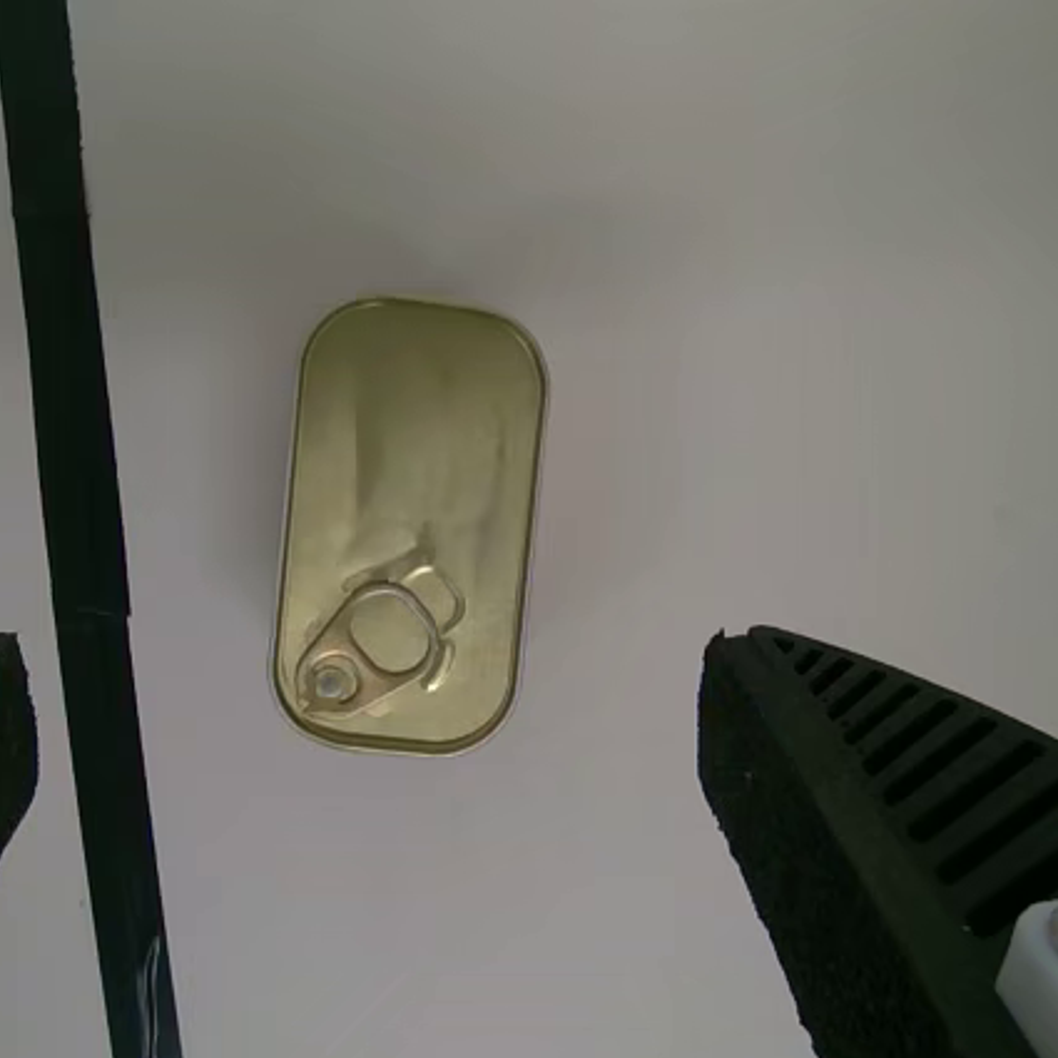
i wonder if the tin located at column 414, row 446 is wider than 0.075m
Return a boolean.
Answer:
false
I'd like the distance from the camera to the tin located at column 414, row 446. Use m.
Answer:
0.218m
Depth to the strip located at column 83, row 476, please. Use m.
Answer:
0.257m
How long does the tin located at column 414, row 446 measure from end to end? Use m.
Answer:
0.100m
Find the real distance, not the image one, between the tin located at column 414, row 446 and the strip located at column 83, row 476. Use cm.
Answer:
9.6cm
